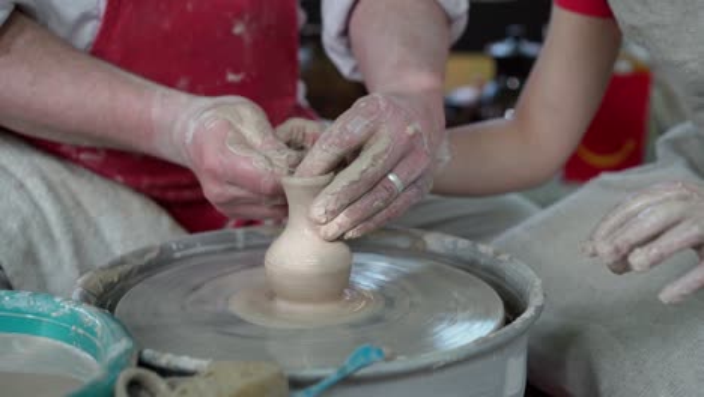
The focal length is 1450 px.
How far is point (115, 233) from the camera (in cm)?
158.9
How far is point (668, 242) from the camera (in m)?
1.304
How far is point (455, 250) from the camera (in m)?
1.495
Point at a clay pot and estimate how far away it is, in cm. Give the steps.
Position in the image: (306, 251)
Edges: (300, 178), (310, 303)
Apparent span = √((310 − 300)² + (303 − 178)²) = 125 px
Physical span ≈ 11.5 cm
Depth = focal length × physical span ÷ apparent span = 1450 × 11.5 ÷ 125 = 133.4 cm
